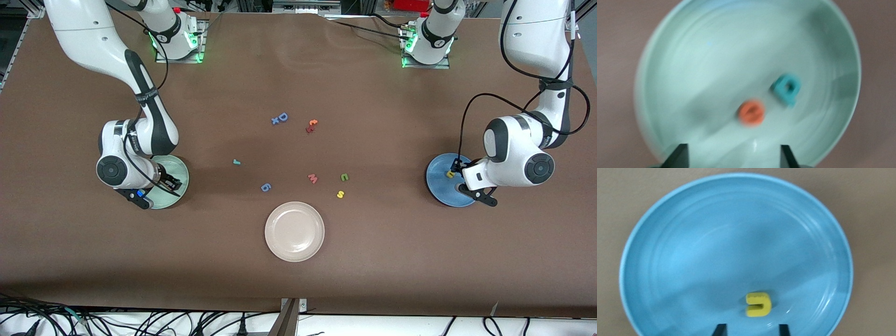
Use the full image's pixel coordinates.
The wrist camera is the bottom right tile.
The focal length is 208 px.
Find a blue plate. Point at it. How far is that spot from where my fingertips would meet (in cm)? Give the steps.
Where the fingertips would meet: at (752, 335), depth ≈ 16.4 cm
Blue plate: at (673, 260), depth ≈ 17.9 cm
Forward = object depth − fingertip depth = 17.9 − 16.4 = 1.5 cm
Right of the fingertips ≈ -6.9 cm
Down from the fingertips ≈ -5.9 cm
Total distance = √(forward² + right² + down²) = √(1.5² + (-6.9)² + (-5.9)²) = 9.2 cm
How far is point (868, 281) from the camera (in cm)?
22.0
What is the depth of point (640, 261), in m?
0.17
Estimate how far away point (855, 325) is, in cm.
23.8
